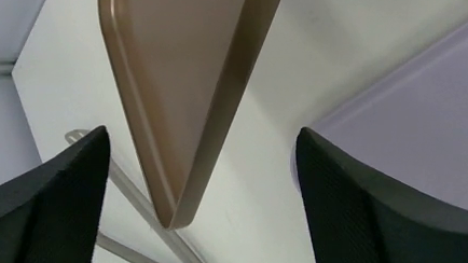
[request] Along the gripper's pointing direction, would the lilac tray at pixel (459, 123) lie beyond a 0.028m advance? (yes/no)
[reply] yes
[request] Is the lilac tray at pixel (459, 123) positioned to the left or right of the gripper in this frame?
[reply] right
